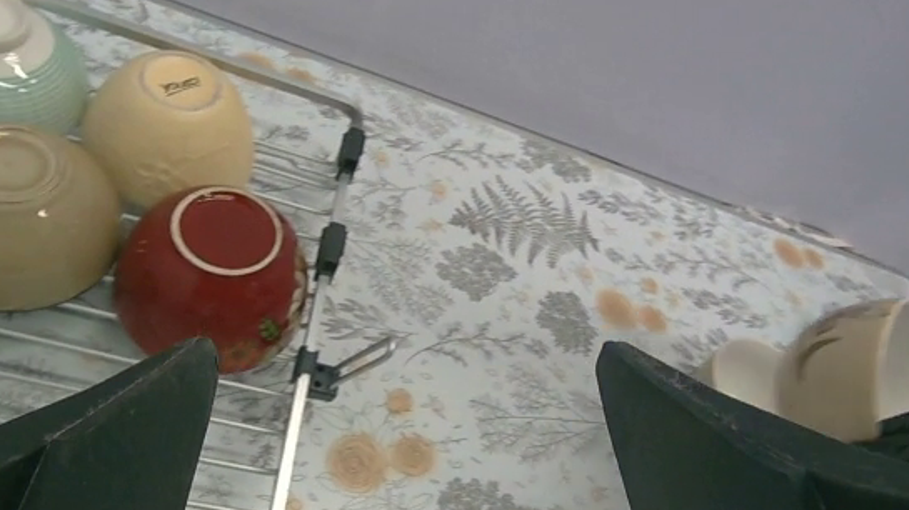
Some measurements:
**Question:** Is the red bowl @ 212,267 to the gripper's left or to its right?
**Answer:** left

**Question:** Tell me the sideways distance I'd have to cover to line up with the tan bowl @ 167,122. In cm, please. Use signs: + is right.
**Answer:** -14.5

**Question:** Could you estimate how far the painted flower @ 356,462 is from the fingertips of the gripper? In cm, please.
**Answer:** 29.7

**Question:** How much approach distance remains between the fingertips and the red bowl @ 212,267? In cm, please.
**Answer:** 13.9

